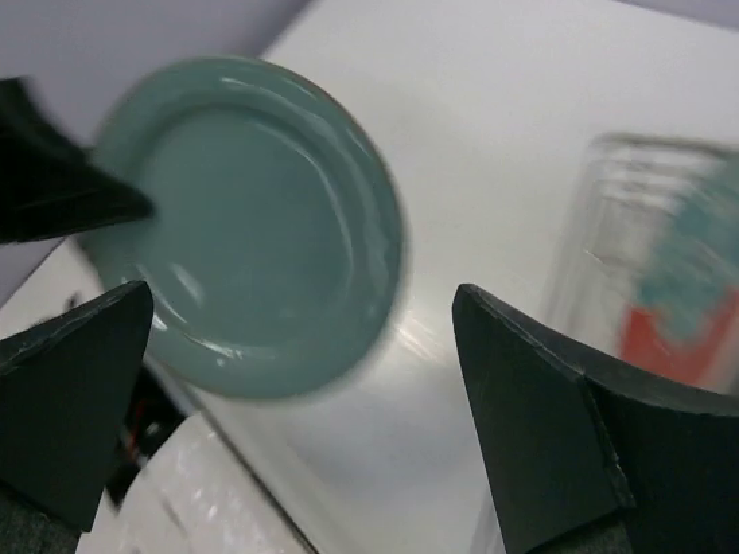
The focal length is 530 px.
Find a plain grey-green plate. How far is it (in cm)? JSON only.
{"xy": [268, 254], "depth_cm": 31.9}
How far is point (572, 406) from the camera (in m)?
0.078
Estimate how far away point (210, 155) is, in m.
0.319
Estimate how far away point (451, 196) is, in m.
0.620
